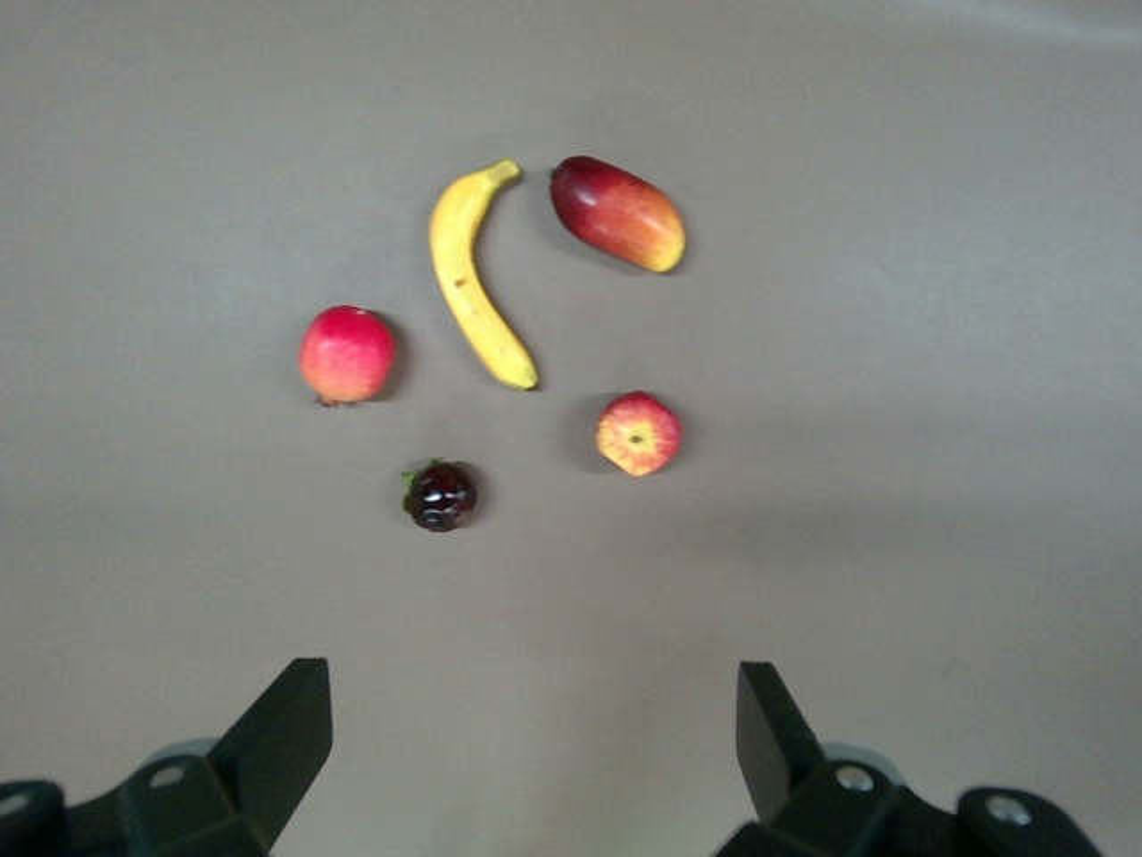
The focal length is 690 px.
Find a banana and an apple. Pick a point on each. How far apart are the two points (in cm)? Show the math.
Banana: at (461, 268), depth ≈ 56.8 cm
Apple: at (639, 436), depth ≈ 55.7 cm
Offset across the image ≈ 20.0 cm
Depth offset = 56.8 − 55.7 = 1.1 cm
Total distance = √(offset across the image² + depth offset²) = √(20.0² + 1.1²) = 20.0 cm
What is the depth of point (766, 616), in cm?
64.3
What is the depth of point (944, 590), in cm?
63.6
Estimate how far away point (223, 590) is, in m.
0.648
